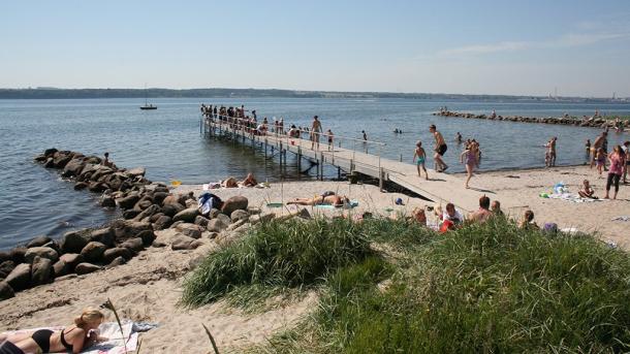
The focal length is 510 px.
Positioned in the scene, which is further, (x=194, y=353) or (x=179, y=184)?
(x=179, y=184)

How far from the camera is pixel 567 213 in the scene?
13.0 metres

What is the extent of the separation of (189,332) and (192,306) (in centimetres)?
81

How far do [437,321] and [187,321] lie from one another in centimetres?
350

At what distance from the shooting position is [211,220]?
12.2 meters

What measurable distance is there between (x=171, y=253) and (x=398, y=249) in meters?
5.28

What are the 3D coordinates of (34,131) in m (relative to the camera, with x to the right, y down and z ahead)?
(-28.96, -4.69, 52.84)

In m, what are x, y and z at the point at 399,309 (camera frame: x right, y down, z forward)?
(0.81, 1.27, 4.93)

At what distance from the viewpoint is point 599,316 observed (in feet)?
14.8

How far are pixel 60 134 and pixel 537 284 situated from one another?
51.7 m

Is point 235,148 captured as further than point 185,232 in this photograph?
Yes

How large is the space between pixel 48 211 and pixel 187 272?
34.7 feet

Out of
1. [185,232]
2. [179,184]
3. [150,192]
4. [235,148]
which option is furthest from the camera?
[235,148]

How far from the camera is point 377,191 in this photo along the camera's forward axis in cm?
1636

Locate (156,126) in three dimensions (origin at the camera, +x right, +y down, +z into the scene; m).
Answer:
(-18.97, -6.05, 61.22)

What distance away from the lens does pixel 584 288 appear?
4777mm

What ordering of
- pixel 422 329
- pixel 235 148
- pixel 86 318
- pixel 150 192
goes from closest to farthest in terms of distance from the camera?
pixel 422 329 → pixel 86 318 → pixel 150 192 → pixel 235 148

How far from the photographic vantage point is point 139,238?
451 inches

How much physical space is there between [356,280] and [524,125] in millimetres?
60528

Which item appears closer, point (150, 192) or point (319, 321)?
point (319, 321)

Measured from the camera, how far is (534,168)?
2380 cm

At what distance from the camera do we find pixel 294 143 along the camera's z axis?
82.5 ft

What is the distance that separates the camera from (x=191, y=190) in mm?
18469
